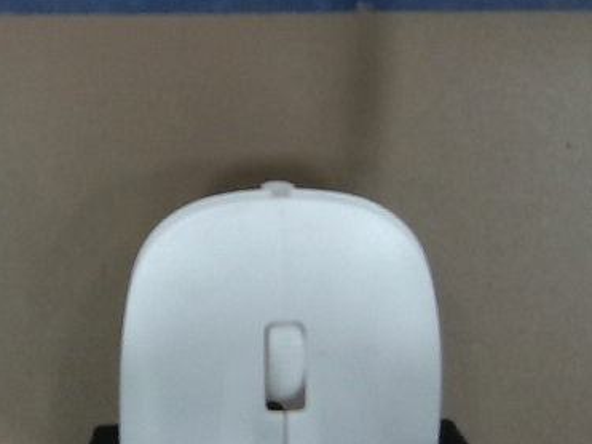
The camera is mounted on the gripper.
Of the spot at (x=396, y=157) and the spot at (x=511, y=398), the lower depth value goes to the spot at (x=396, y=157).
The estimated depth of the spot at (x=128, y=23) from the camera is 0.128 metres.
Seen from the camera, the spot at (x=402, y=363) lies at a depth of 0.137 metres.
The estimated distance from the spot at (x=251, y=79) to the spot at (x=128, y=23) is 0.024 metres.
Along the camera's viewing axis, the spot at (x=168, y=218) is 0.131 metres out.
